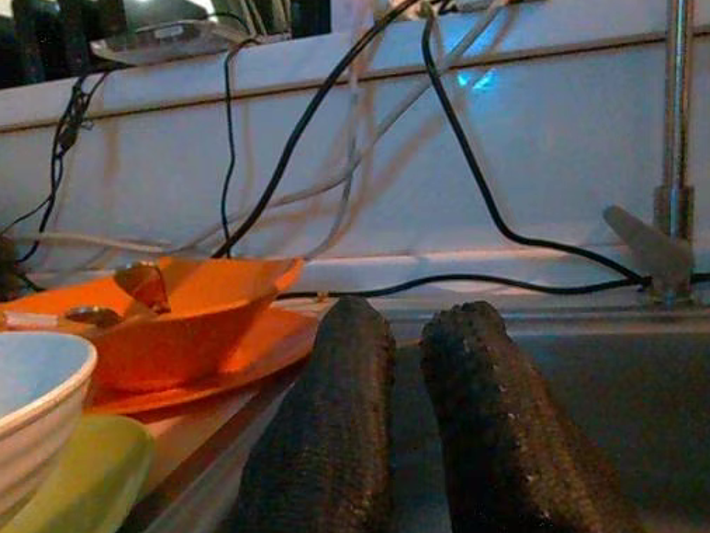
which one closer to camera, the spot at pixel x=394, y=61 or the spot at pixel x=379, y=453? The spot at pixel x=379, y=453.
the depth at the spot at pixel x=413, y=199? Roughly 48.8 cm.
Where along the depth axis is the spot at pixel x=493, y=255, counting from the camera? Roughly 47.2 cm.
